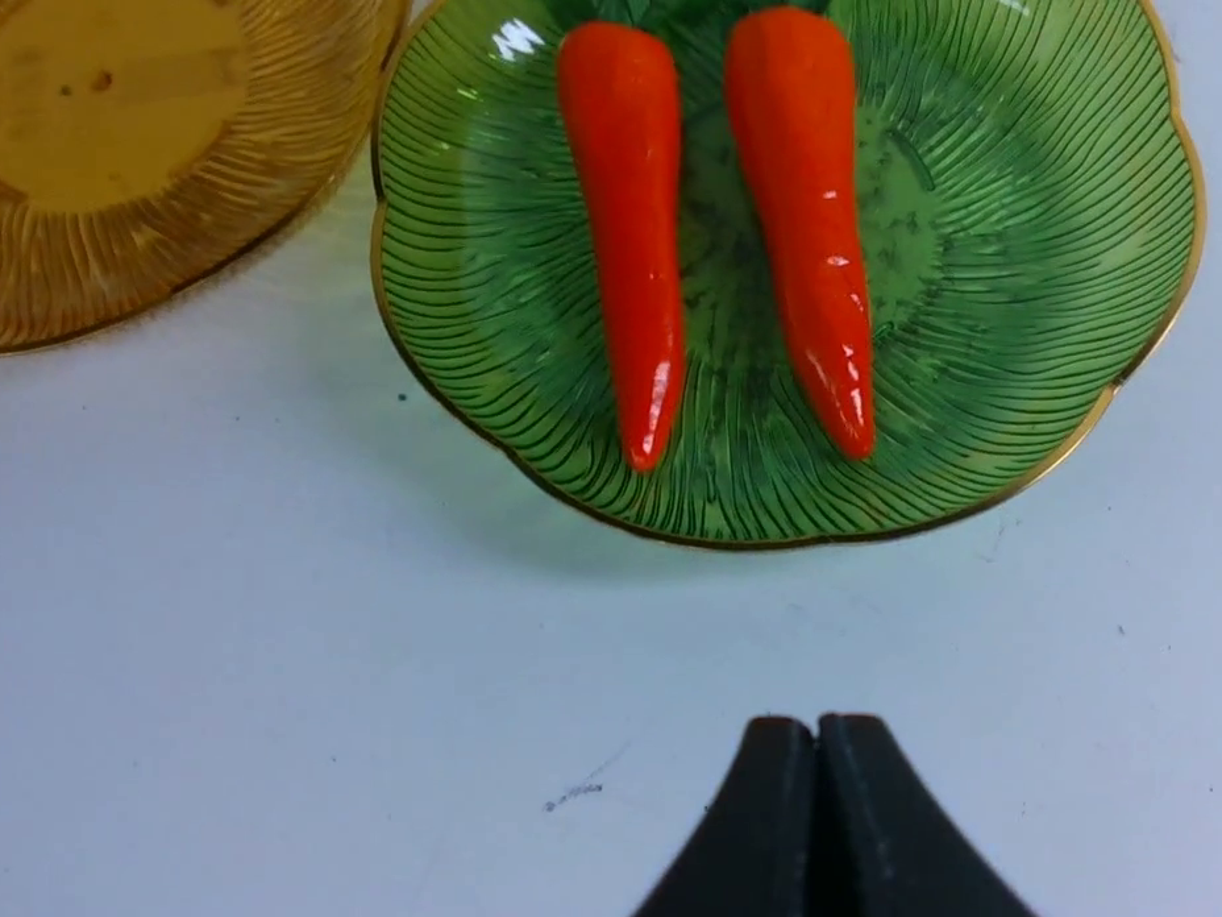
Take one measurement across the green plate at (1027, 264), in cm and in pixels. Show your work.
Real size ≈ 23.9 cm
Edge pixels: (373, 274), (1193, 274)
Size in the image = 1193 − 373 = 820 px
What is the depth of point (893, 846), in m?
0.09
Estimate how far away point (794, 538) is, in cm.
33.9
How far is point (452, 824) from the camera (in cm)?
34.3
